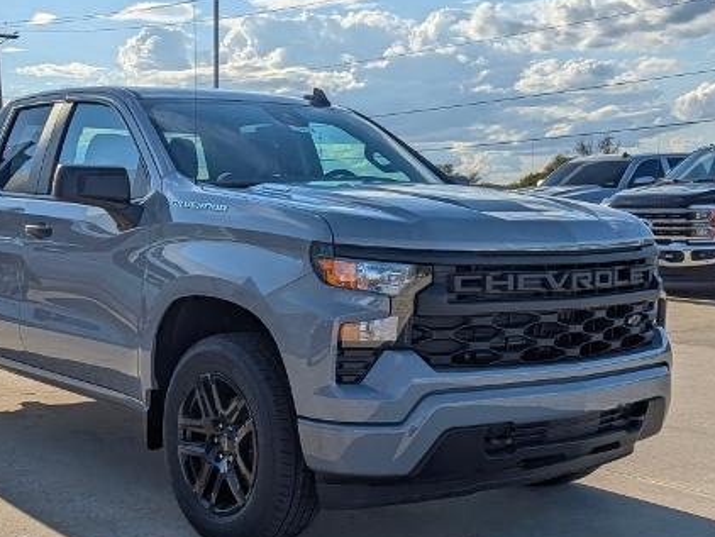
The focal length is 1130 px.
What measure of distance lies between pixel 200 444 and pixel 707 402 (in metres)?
4.30

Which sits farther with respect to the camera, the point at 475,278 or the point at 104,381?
the point at 104,381

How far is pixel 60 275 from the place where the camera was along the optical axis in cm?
537

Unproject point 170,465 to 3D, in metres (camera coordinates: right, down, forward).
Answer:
(-0.79, 0.83, 4.74)

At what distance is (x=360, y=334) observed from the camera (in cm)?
398

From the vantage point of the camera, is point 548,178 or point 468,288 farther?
point 548,178

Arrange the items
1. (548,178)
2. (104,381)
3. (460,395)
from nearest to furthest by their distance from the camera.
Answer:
(460,395)
(104,381)
(548,178)

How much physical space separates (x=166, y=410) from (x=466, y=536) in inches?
53.7

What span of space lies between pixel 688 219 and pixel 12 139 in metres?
9.90

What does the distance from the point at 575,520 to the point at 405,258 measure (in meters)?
1.72

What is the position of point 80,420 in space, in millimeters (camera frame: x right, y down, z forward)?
(-1714, 944, 6919)

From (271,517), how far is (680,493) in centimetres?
222

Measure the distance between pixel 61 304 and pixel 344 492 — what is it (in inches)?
79.1

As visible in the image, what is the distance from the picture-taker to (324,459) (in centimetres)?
401

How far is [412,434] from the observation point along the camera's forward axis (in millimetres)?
3911

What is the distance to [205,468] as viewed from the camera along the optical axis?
179 inches

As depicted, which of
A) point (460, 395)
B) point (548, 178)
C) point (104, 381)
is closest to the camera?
point (460, 395)

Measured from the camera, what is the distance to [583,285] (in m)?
4.42

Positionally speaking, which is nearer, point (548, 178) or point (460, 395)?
point (460, 395)

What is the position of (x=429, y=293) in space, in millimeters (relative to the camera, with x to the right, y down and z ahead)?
(253, 90, 4027)

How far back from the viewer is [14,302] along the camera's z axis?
5.75m

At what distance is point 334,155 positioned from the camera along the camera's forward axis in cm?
568

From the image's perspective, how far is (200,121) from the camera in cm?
538
